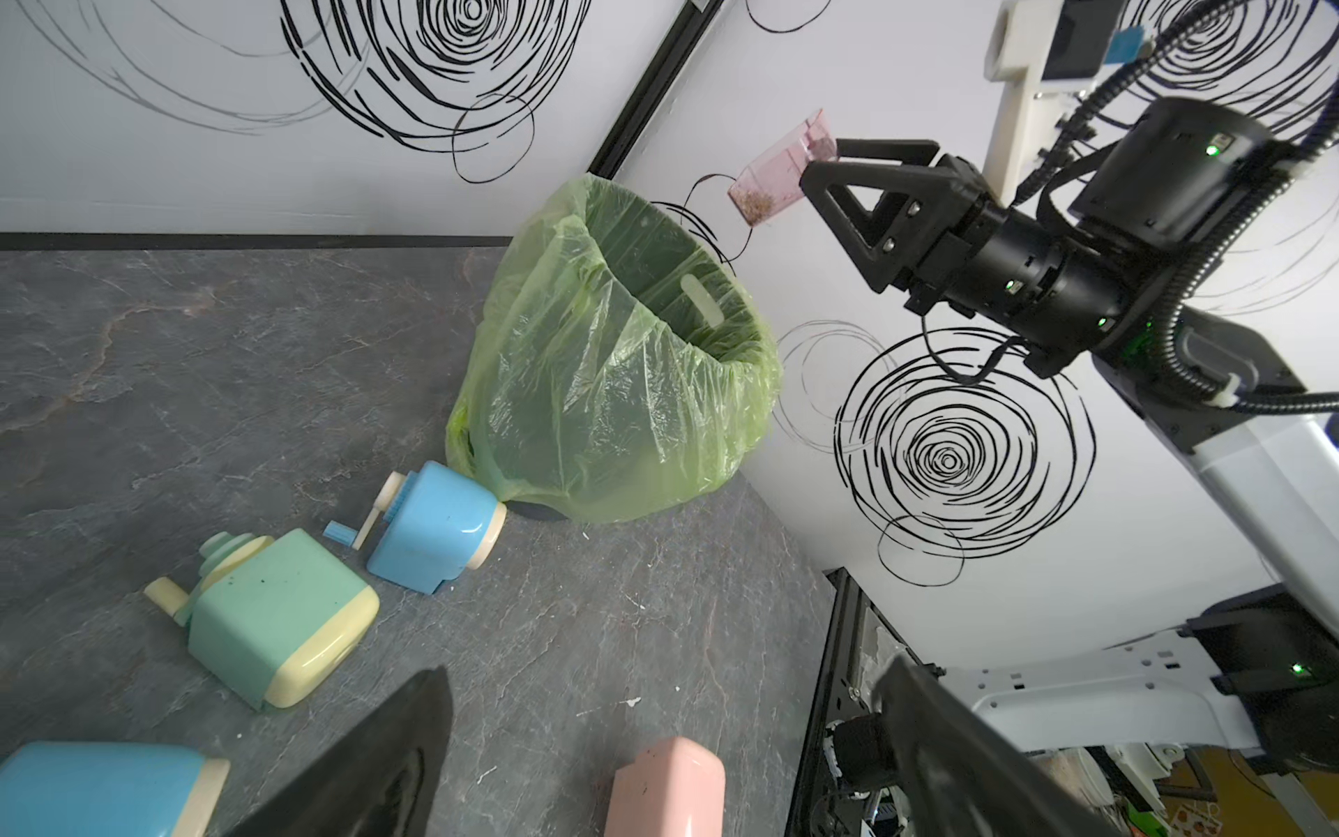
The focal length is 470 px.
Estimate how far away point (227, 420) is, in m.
0.336
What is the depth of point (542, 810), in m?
0.326
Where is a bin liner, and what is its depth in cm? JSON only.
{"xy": [617, 405], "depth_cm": 29.3}
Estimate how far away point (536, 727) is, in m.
0.353
